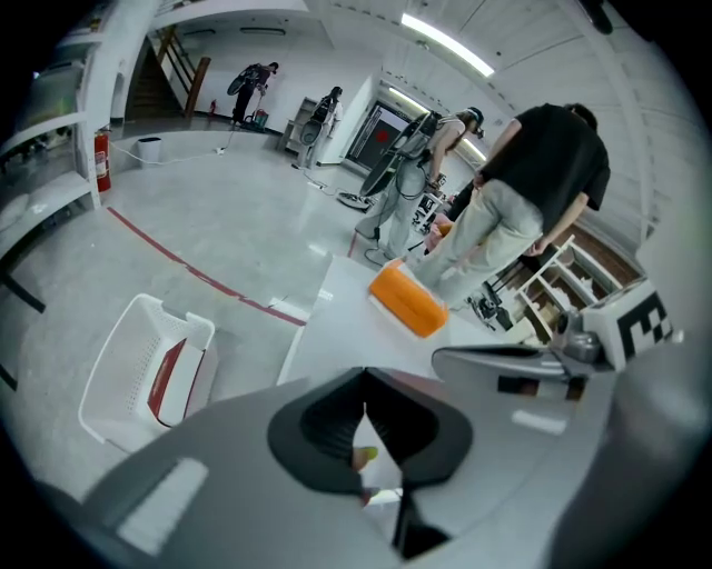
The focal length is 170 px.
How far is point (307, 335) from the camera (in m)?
0.21
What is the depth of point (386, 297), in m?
0.32
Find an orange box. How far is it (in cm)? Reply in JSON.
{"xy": [409, 299], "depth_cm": 30.0}
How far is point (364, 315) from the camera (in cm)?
29.0
